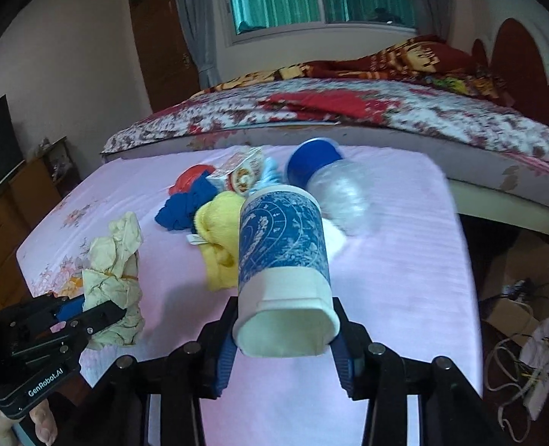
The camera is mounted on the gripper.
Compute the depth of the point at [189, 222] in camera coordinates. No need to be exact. About 30 centimeters
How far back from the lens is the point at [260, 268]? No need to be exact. About 9 centimeters
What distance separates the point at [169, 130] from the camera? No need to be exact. About 67 centimeters
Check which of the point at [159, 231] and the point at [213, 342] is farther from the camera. The point at [159, 231]
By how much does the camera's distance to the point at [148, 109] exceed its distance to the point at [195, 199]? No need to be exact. About 202 centimeters
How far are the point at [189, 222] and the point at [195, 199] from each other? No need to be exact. About 3 centimeters
